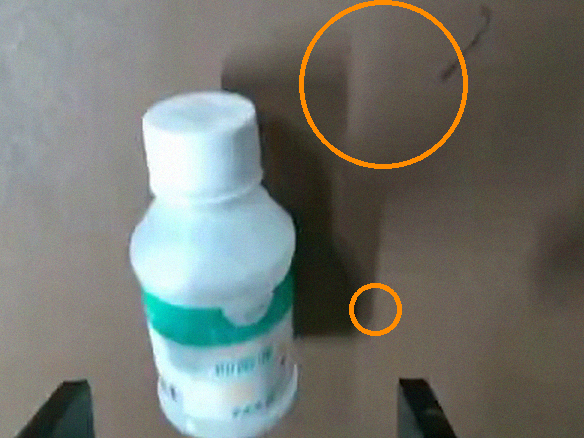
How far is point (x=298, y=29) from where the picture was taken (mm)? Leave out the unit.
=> 150
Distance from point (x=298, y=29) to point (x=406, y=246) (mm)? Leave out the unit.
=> 74
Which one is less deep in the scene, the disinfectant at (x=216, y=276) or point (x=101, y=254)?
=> disinfectant at (x=216, y=276)
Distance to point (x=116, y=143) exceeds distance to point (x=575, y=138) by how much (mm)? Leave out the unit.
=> 24
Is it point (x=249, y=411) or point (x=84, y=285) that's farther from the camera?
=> point (x=84, y=285)
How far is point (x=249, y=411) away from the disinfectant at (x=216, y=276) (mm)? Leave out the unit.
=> 50
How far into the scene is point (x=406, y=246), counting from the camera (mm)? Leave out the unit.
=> 181
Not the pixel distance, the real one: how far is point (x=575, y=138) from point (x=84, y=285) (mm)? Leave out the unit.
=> 168
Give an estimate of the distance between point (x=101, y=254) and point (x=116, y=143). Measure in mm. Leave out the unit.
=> 45
